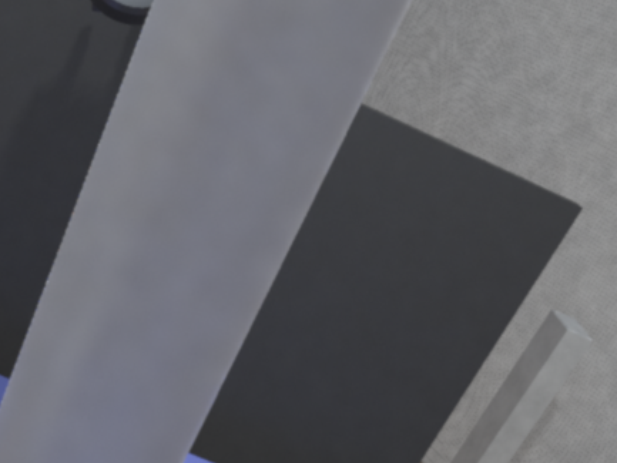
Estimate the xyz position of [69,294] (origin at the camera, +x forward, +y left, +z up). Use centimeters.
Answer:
(23.6, 7.0, -1.8)

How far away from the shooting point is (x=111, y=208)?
22.8 centimetres

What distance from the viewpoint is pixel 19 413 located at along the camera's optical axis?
0.814 ft

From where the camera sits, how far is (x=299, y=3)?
0.209m

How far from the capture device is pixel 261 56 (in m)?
0.212

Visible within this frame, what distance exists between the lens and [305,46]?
0.213m

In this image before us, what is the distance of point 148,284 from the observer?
0.228 m

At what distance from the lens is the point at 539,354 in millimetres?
2322

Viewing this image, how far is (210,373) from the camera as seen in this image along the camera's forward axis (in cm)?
25.0

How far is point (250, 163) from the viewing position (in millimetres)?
220
